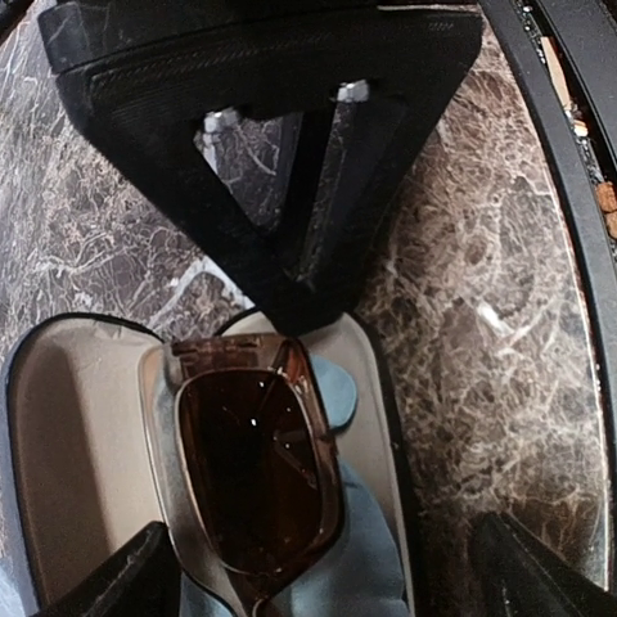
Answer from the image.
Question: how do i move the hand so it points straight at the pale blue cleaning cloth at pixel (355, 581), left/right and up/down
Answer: Move 0.006 m to the right and 0.015 m down.

